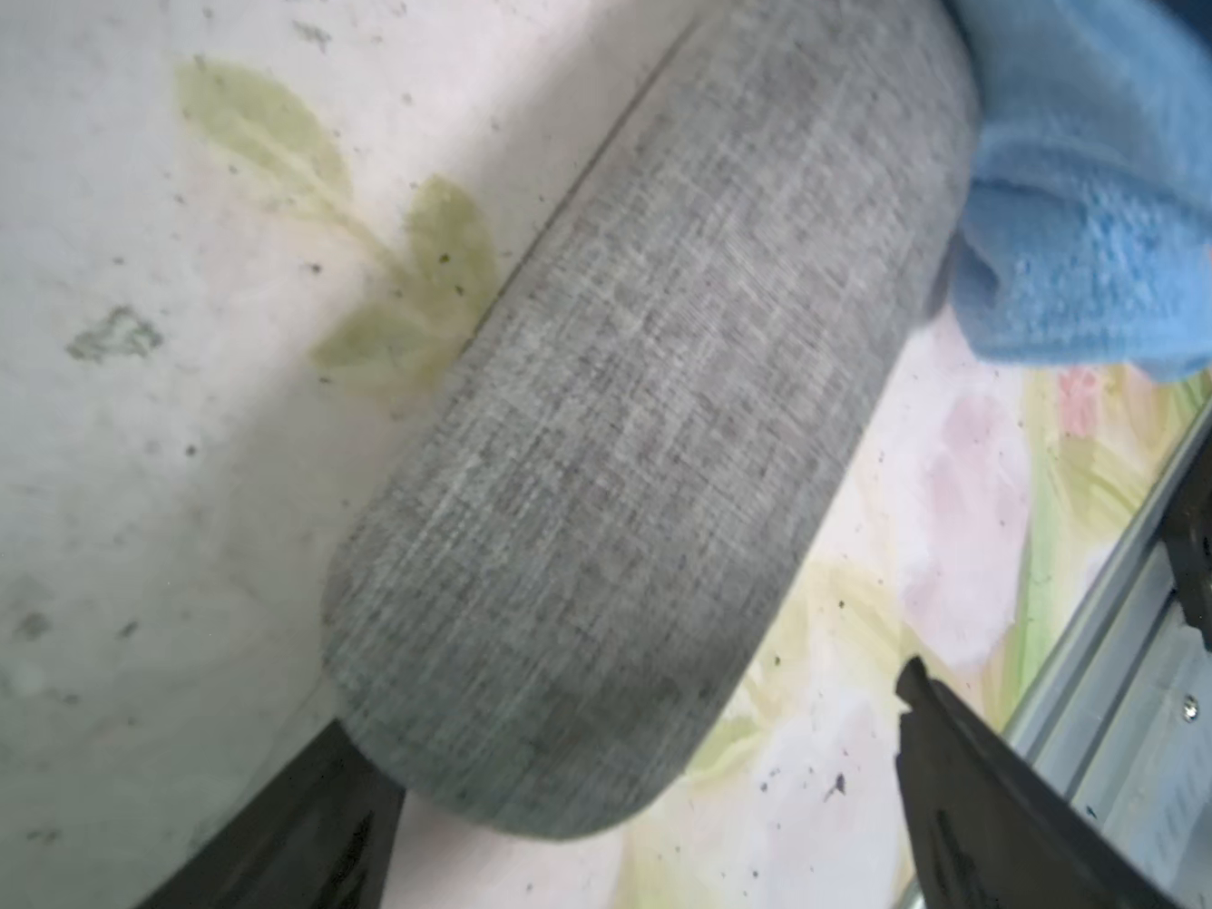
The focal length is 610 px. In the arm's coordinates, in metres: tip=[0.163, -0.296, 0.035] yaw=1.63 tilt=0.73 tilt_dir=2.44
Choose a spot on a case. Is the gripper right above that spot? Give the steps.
Case: pixel (642, 409)
Going straight down, the gripper lands at: (656, 722)
Error right in the image ~ -0.008 m
Error up in the image ~ 0.046 m
Image right, in the arm's axes = (cos(yaw), sin(yaw)) = (cos(1.63), sin(1.63)) = (-0.059, 0.998)
Image up, in the arm's axes = (-sin(yaw), cos(yaw)) = (-0.998, -0.059)
Move = error right * image right + error up * image up = -0.008 * (-0.059, 0.998) + 0.046 * (-0.998, -0.059) = (-0.045, -0.011) m
New position = tip + move = (0.163, -0.296) + (-0.045, -0.011) = (0.118, -0.307) m
Distance to move = sqrt((-0.045)**2 + (-0.011)**2) = 0.046 m
Lined up (within 0.02 m)? 0.046 >= 0.02, so no
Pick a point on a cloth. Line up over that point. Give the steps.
Cloth: pixel (1115, 174)
Going straight down, the gripper lands at: (656, 722)
Error right in the image ~ 0.084 m
Error up in the image ~ 0.087 m
Image right, in the arm's axes = (cos(yaw), sin(yaw)) = (cos(1.63), sin(1.63)) = (-0.059, 0.998)
Image up, in the arm's axes = (-sin(yaw), cos(yaw)) = (-0.998, -0.059)
Move = error right * image right + error up * image up = 0.084 * (-0.059, 0.998) + 0.087 * (-0.998, -0.059) = (-0.092, 0.079) m
New position = tip + move = (0.163, -0.296) + (-0.092, 0.079) = (0.071, -0.217) m
Distance to move = sqrt((-0.092)**2 + 0.079**2) = 0.121 m
Lined up already (within 0.02 m)? 0.121 >= 0.02, so no
